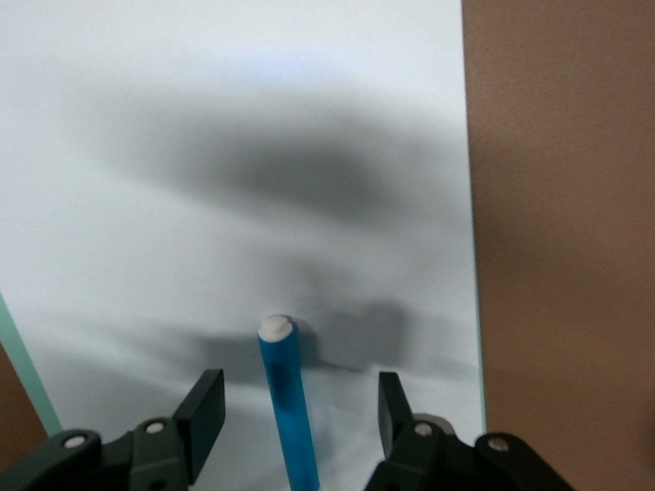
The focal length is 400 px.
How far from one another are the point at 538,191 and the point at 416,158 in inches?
2.12

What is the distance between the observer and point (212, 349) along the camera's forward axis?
0.185 metres

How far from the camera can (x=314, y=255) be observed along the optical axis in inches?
6.68

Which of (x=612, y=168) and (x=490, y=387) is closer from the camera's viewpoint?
(x=612, y=168)

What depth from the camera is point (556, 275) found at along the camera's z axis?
0.174 meters

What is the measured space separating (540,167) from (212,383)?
0.153 metres

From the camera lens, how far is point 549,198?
0.164 meters

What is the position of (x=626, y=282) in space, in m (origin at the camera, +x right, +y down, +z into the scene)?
(0.133, 0.016, 0.175)

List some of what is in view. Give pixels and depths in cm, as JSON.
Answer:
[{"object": "blue marker", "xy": [286, 404], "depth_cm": 17.8}]

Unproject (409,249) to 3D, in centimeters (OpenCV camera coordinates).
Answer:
(3.4, 0.1, 16.9)

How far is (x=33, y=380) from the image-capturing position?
0.192 metres

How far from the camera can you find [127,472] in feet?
0.335

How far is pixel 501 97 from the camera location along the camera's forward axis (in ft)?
0.497

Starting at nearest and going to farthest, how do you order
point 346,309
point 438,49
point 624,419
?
point 438,49 < point 346,309 < point 624,419

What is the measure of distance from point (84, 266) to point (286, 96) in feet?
0.375

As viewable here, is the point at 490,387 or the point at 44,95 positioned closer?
the point at 44,95

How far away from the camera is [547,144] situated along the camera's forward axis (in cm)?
15.7

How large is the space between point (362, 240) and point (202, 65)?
0.302 feet
